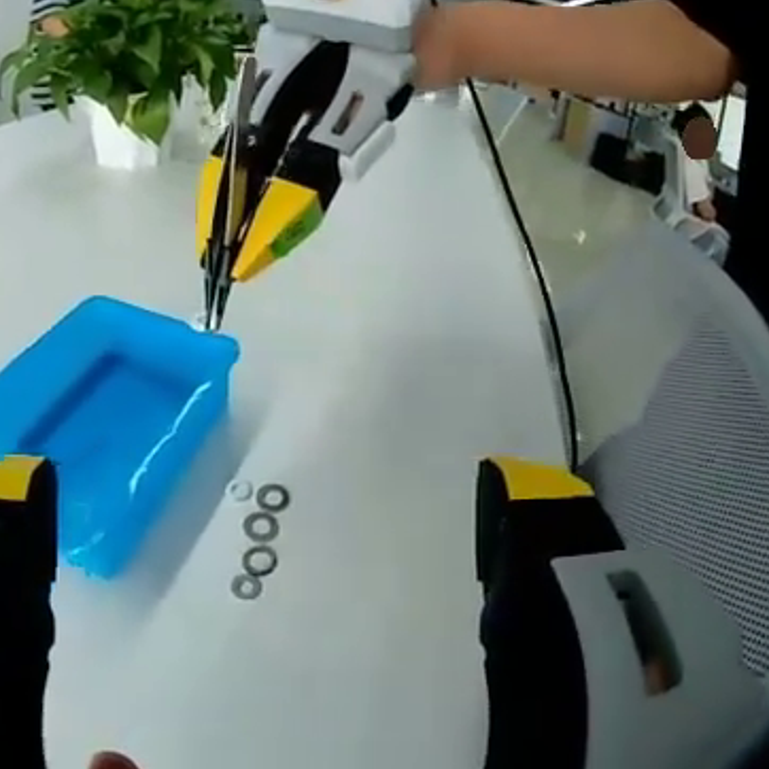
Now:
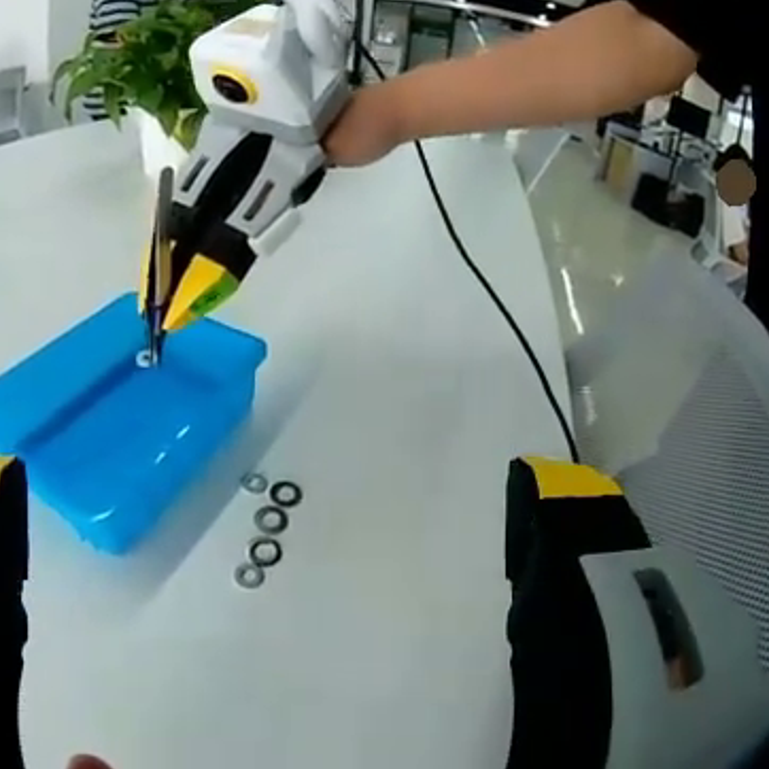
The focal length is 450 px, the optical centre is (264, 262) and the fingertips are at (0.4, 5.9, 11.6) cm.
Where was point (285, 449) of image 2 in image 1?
[268, 451]
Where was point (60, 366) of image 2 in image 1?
[26, 384]
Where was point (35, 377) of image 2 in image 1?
[1, 397]
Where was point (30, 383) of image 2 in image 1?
out of view
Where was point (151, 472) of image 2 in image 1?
[134, 487]
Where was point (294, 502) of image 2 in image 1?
[282, 505]
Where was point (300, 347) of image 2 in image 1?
[276, 343]
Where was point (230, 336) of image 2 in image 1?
[201, 337]
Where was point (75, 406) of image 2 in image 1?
[45, 425]
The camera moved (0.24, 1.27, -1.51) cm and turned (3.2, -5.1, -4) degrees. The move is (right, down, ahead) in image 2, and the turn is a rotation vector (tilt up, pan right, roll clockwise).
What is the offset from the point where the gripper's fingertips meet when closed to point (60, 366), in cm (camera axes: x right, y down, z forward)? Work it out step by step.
Same point in image 1: (26, 384)
Lens distortion: too large to triangulate
Depth ≈ 27.8 cm
Right of the camera ≈ -13.9 cm
Down from the camera ≈ 7.1 cm
From the fingertips = (right, down, depth) - fingertips = (-13.9, 7.1, 27.8) - (0.4, 5.9, 11.6) = (-14.3, 1.2, 16.2) cm
Between the fingers? no
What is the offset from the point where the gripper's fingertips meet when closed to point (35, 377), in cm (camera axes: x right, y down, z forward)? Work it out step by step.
Same point in image 1: (1, 397)
Lens distortion: too large to triangulate
Depth ≈ 25.8 cm
Right of the camera ≈ -14.9 cm
Down from the camera ≈ 7.4 cm
From the fingertips = (right, down, depth) - fingertips = (-14.9, 7.4, 25.8) - (0.4, 5.9, 11.6) = (-15.3, 1.5, 14.2) cm
Between the fingers? no
